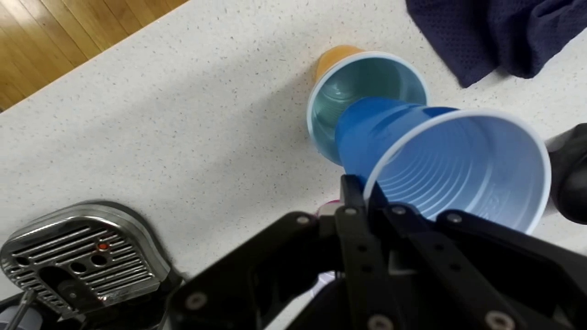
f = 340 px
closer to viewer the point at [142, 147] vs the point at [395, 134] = The point at [395, 134].
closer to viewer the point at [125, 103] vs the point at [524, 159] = The point at [524, 159].
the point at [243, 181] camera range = 42.0 cm.
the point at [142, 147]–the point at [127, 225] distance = 9.5 cm.
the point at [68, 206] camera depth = 41.5 cm.
